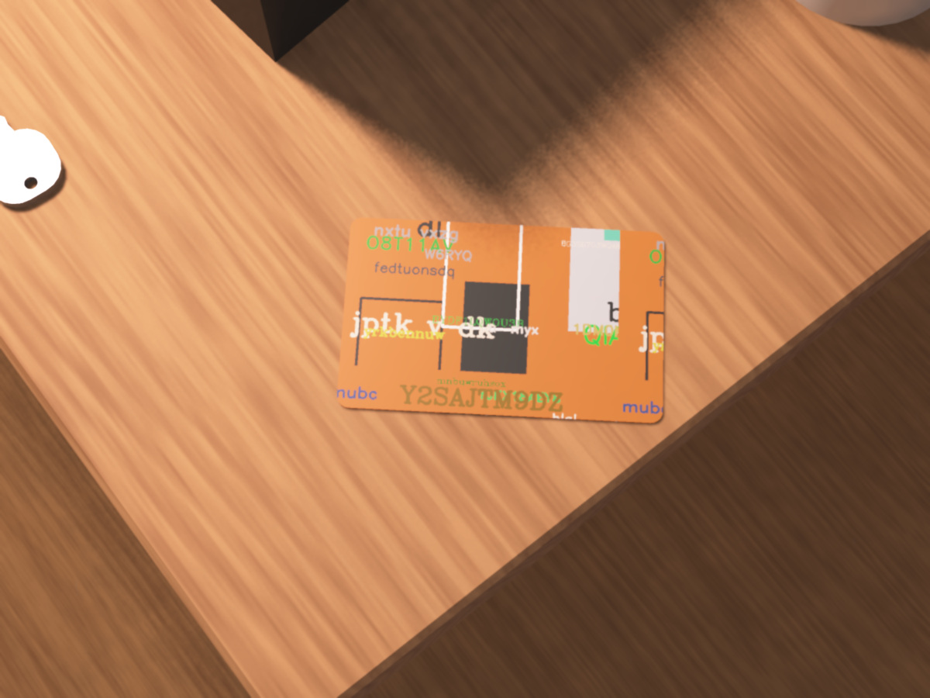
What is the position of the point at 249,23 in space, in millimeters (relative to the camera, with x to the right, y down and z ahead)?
(-60, -91, 390)

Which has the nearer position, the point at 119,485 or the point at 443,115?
the point at 119,485

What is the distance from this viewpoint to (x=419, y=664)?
1056 mm

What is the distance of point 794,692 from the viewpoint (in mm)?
1052

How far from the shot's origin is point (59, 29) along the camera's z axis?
0.402 metres

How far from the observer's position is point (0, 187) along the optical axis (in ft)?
1.258

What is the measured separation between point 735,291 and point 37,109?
0.660 feet

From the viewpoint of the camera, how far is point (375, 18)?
0.403 meters

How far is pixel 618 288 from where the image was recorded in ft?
1.243

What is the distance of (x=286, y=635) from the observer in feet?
1.153

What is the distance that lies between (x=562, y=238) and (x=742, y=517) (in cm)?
75.1

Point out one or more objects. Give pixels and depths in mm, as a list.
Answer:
- card (503,320): 376 mm

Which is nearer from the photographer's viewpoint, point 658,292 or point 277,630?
point 277,630

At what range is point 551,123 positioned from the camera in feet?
1.293

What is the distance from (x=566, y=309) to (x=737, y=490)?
754 mm

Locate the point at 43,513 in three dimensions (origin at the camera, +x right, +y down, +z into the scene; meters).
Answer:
(-0.327, 0.128, 1.088)

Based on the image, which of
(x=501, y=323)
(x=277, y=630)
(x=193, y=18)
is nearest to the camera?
(x=277, y=630)
